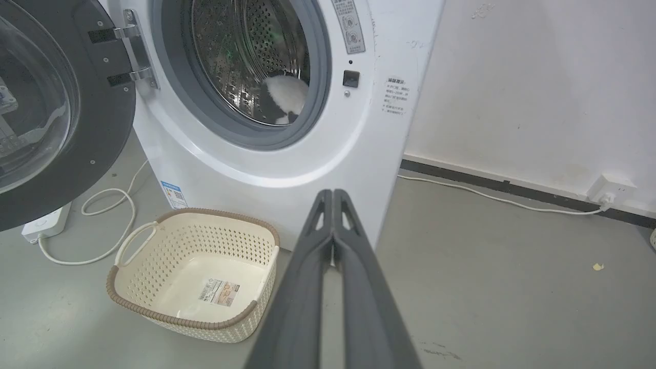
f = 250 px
Measured from the camera, the closer of the door @ (57, 102) and the point at (462, 283) is the door @ (57, 102).
Judging by eye, the point at (498, 351) is 20 inches from the camera.
In camera coordinates, the point at (284, 253) has a depth of 26 inches.
The image puts the point at (355, 169) at a depth of 17 inches.
From the viewpoint of this photo, the point at (276, 120) is 26 inches away.
Straight-line distance, the point at (462, 283) to the door @ (57, 102): 36 inches.
The distance between the lens and the point at (175, 49) is 18 inches.
